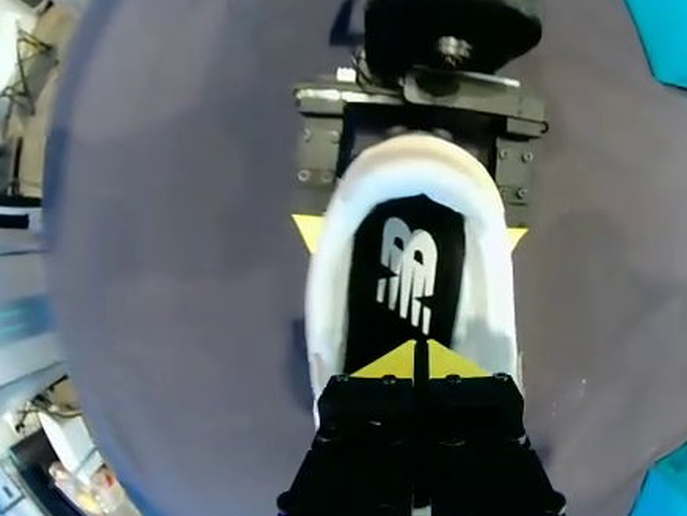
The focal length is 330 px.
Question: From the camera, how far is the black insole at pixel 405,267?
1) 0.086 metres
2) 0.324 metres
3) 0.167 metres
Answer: 3) 0.167 metres

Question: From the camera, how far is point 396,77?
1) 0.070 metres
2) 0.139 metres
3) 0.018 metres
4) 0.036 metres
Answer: 2) 0.139 metres

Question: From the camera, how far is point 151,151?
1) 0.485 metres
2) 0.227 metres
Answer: 2) 0.227 metres

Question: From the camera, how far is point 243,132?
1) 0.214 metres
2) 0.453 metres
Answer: 1) 0.214 metres

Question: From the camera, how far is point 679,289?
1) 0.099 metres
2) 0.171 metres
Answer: 2) 0.171 metres

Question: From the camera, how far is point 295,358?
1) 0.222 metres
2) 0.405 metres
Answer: 1) 0.222 metres

